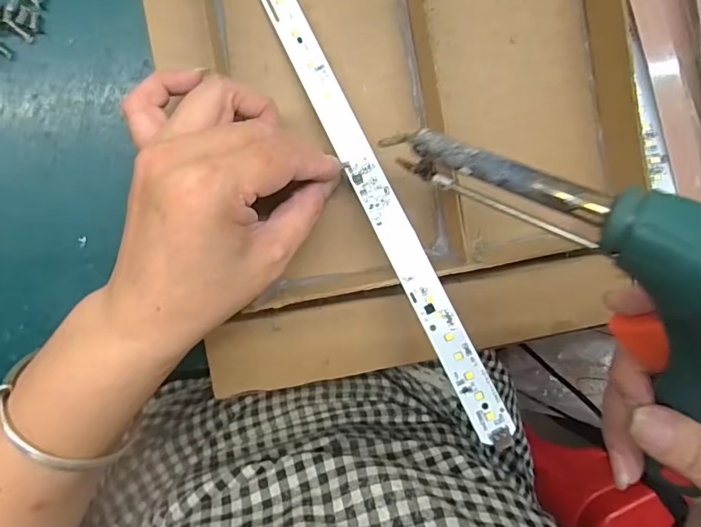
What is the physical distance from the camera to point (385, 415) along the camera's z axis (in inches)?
13.57

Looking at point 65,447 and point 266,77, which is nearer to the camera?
point 65,447

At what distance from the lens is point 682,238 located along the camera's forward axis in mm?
157

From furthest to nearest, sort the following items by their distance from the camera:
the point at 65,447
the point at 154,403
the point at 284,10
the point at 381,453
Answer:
the point at 154,403 → the point at 381,453 → the point at 284,10 → the point at 65,447

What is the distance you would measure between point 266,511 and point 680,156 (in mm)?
291

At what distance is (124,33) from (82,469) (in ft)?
0.736

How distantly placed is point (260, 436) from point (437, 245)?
6.71 inches

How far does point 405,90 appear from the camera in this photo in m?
0.271

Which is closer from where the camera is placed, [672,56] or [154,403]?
[672,56]

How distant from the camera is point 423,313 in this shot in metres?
0.246

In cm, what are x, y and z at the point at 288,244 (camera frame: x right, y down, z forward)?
(-2.9, -1.0, 22.5)

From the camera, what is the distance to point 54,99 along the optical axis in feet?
0.845

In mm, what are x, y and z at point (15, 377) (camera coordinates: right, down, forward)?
(-154, 51, 228)

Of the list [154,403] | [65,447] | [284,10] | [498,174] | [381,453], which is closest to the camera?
[498,174]

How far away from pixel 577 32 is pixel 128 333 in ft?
0.961

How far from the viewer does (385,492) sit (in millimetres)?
240

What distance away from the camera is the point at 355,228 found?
0.912ft

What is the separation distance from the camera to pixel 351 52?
0.267m

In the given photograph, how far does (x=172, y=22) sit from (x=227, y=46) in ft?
0.107

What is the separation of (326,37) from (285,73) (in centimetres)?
3.1

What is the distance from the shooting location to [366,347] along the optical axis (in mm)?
288

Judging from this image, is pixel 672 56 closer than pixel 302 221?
No

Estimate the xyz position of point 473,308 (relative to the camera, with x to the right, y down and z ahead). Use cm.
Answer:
(7.1, 2.5, 28.7)
